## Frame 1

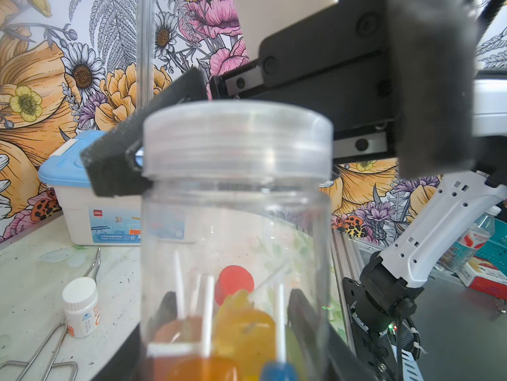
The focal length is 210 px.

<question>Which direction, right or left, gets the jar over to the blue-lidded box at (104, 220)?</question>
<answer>Left.</answer>
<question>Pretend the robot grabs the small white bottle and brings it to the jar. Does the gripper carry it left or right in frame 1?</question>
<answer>Right.</answer>
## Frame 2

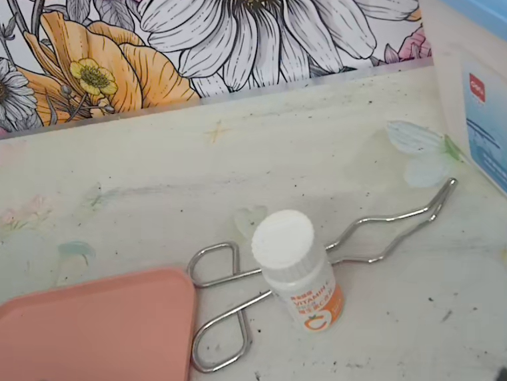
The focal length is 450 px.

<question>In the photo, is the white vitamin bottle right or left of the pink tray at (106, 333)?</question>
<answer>Right.</answer>
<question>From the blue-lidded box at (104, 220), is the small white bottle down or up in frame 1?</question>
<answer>Down.</answer>
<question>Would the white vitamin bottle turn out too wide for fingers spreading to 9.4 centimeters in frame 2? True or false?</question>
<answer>False.</answer>
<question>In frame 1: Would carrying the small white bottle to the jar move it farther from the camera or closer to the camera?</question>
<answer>Closer.</answer>
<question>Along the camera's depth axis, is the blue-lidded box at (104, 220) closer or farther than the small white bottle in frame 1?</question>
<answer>Farther.</answer>
